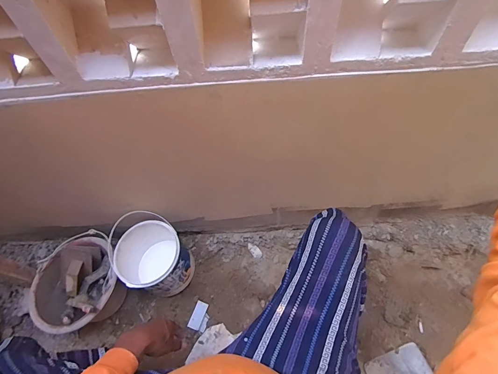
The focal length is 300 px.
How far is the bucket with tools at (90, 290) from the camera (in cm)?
88.0
